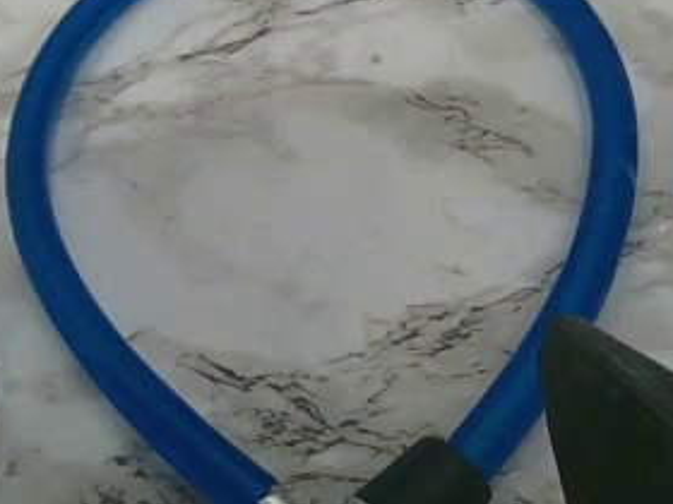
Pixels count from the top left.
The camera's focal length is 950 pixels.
**Guess how far pixel 342,1 is from the lens. (Unit: cm) Just the number.**
30.7

**What depth does the camera see pixel 561,66 at? (Unit: cm) Just the number.**
28.3

**How far into the scene is pixel 542,20, counting from the camera? (Unit: cm) Just the number.**
29.4

**I'd like to know the distance between pixel 491,13 and pixel 400,6. (Unit: cm) Just the number.**
2.9

**Tell me which of pixel 448,37 and pixel 328,370 sits nearer to the lens.**
pixel 328,370

**So how far is pixel 342,1 from pixel 448,37? (Unit: cm) Just the number.**
3.8

**How far is pixel 491,13 from me, looking through this camera? (Unit: cm) Just the number.**
29.8

